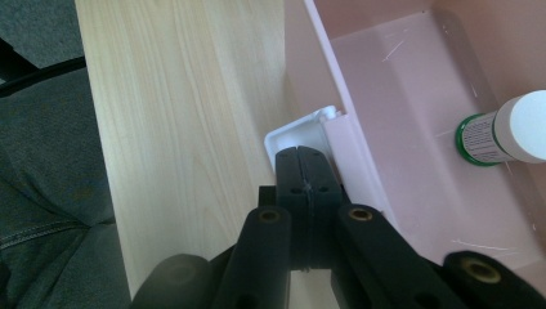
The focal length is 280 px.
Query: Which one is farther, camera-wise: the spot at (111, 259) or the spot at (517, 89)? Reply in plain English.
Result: Looks like the spot at (111, 259).
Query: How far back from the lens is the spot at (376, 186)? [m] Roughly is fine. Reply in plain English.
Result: 0.08 metres from the camera.
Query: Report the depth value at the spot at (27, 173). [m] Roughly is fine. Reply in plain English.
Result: I'd say 0.29 metres.
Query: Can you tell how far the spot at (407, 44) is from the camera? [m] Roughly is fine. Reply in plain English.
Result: Its depth is about 0.22 metres.
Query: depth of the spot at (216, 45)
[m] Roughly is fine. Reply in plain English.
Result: The depth is 0.23 metres.
